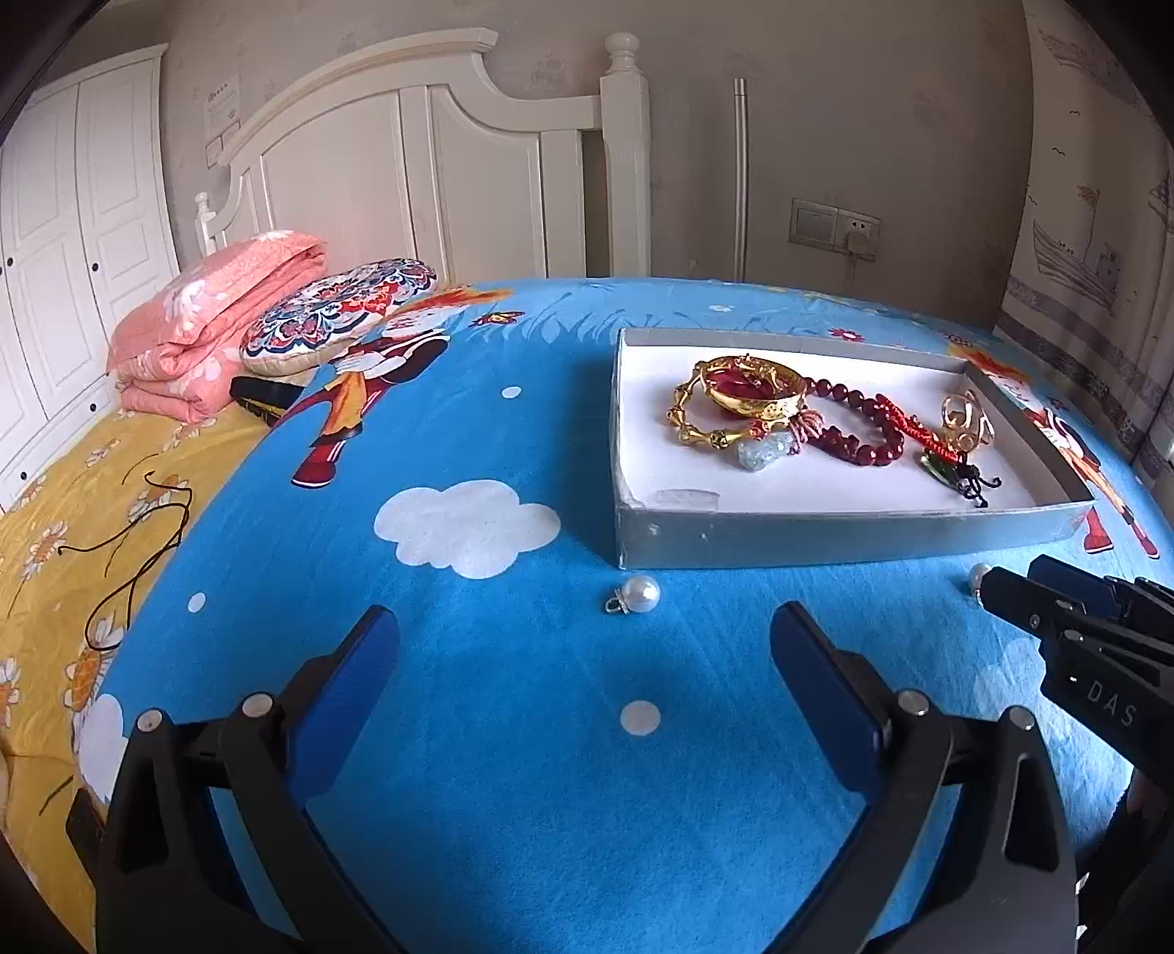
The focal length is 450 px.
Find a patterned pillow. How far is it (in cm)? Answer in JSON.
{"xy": [332, 312], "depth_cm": 56.4}
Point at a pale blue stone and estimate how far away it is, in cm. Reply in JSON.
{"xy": [756, 455], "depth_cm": 20.7}
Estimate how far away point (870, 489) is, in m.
0.200
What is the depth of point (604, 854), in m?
0.096
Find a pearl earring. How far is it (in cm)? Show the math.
Position in the image: (637, 594)
Endpoints: (612, 596), (661, 592)
Size in pixels = sqrt((661 - 612)^2 + (596 - 592)^2) = 49 px
True size: about 1.7 cm
Distance from the camera = focal length * true size / size in pixels = 450 * 1.7 / 49 = 15.6 cm
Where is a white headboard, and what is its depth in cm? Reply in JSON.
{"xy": [393, 150], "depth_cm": 73.4}
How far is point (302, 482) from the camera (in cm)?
23.0
